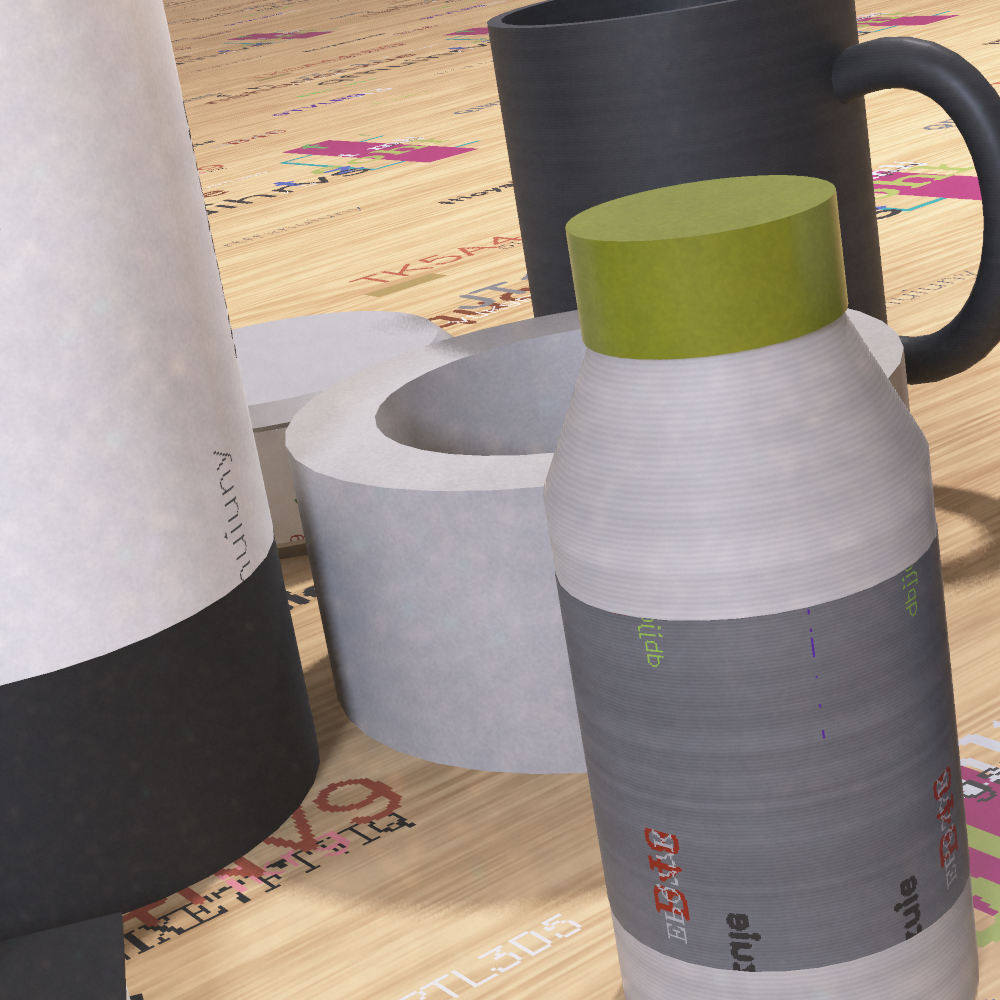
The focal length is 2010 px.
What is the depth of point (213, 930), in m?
0.29
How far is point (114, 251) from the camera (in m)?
0.28
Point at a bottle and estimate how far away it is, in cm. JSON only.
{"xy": [755, 612], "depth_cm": 21.4}
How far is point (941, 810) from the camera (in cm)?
23.1
